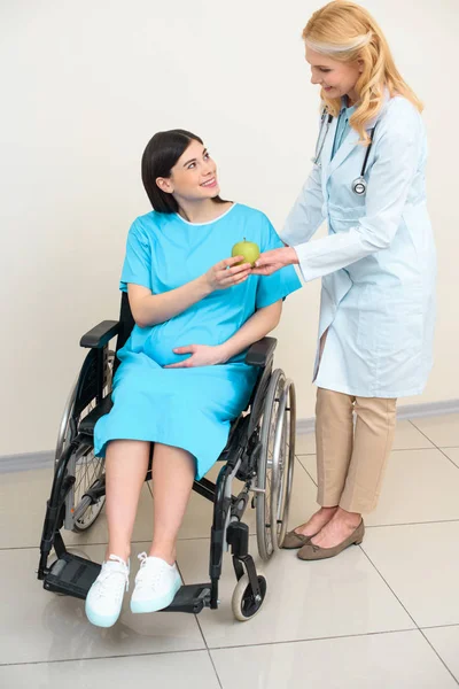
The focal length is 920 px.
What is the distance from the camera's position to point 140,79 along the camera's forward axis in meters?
2.82

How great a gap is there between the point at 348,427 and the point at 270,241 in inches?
21.9

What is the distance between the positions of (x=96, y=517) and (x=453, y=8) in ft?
6.86

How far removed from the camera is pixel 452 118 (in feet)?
10.8

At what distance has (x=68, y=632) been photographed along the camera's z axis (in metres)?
2.18

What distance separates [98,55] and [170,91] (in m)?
0.25

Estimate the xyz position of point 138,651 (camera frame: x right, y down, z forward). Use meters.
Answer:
(-0.21, 0.71, 2.12)

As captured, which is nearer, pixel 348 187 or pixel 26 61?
pixel 348 187

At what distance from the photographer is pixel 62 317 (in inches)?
117

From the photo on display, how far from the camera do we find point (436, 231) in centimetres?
340

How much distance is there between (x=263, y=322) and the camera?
7.86 feet

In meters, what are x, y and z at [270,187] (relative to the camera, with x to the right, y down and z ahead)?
(0.14, -0.53, 3.09)

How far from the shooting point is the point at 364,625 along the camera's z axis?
2248 mm

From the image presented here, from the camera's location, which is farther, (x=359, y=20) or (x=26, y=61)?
(x=26, y=61)

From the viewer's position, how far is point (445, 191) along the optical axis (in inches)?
132

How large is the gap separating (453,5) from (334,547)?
190cm

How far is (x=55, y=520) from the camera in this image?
210cm

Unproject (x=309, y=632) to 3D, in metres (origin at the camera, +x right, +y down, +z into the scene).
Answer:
(0.19, 0.70, 2.21)

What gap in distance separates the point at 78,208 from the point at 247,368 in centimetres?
87

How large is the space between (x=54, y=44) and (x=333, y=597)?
1.77 metres
